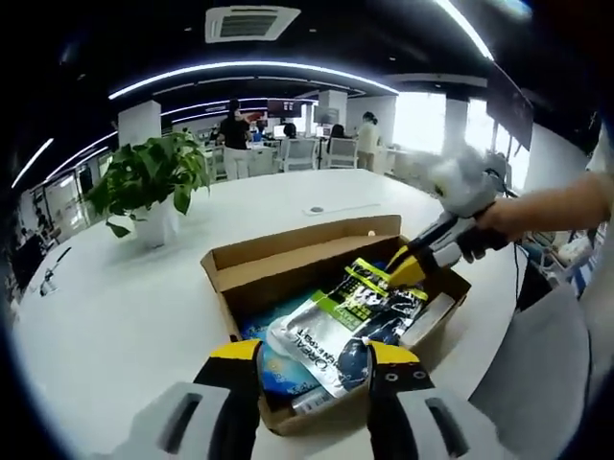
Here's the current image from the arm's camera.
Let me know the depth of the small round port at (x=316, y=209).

635 mm

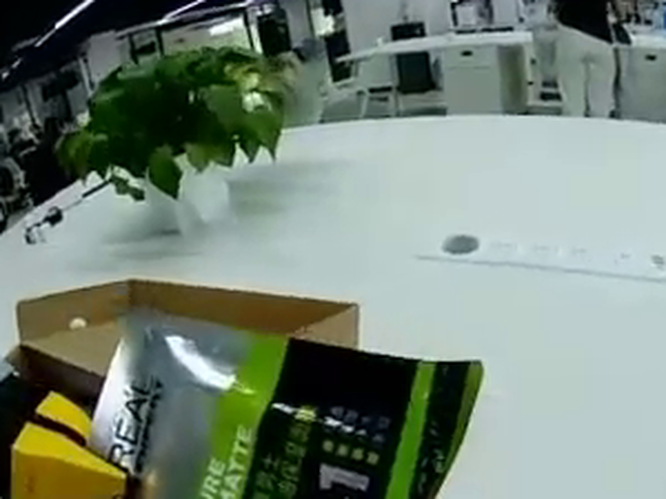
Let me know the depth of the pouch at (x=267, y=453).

142 mm

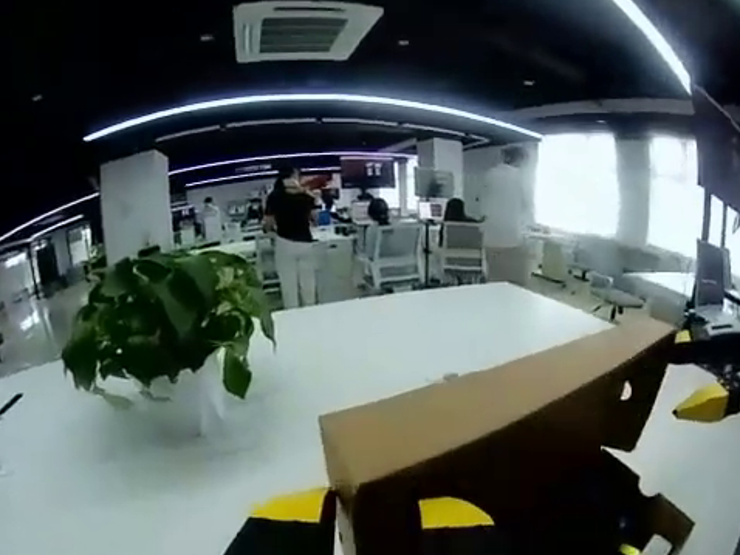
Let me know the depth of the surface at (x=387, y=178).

3361 mm

